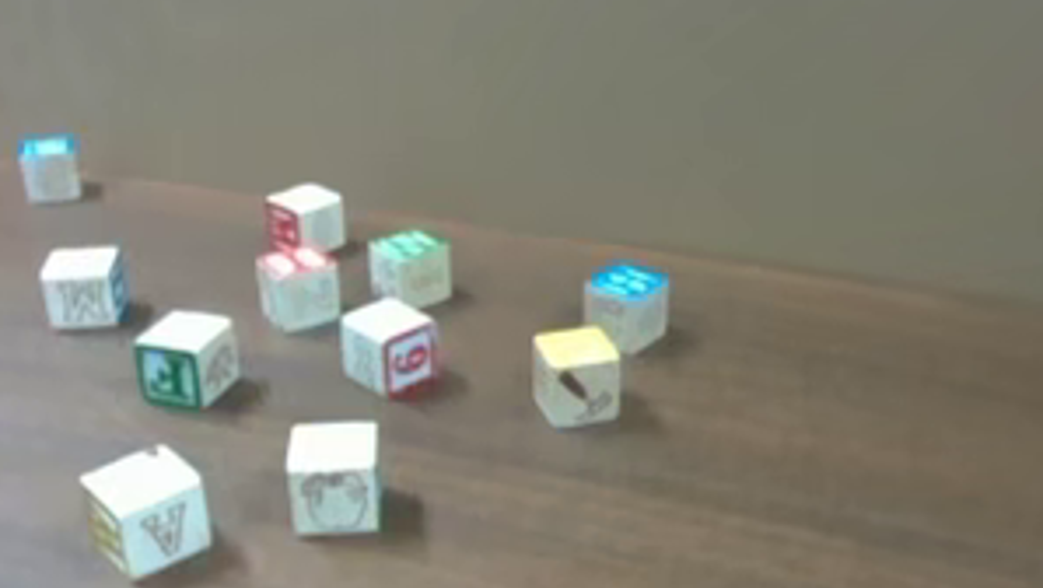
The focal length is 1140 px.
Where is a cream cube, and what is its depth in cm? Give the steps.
Position in the image: (145, 488)
Opposite edges: (93, 534), (202, 488)
Span in pixels = √((202 - 93)² + (534 - 488)²) = 118 px
True span ≈ 4.0 cm
Distance = focal length × true span / span in pixels = 1140 × 4.0 / 118 = 38.6 cm
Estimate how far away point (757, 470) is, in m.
0.457
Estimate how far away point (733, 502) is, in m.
0.439
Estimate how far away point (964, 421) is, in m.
0.497
